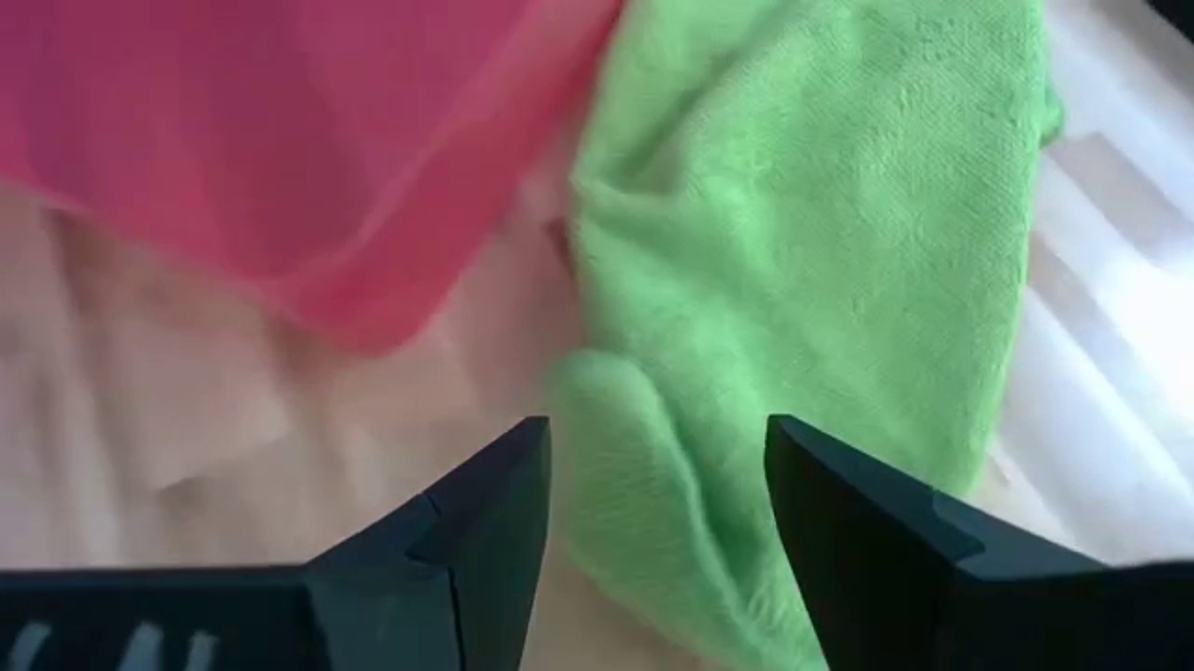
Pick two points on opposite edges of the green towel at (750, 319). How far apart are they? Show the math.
Physical size ≈ 12.3 cm
Endpoints: (584, 302), (1008, 347)
Size in pixels = √((1008 − 584)² + (347 − 302)²) = 426 px
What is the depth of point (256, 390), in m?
0.166
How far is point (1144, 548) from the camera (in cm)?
17.0
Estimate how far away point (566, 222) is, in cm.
19.4
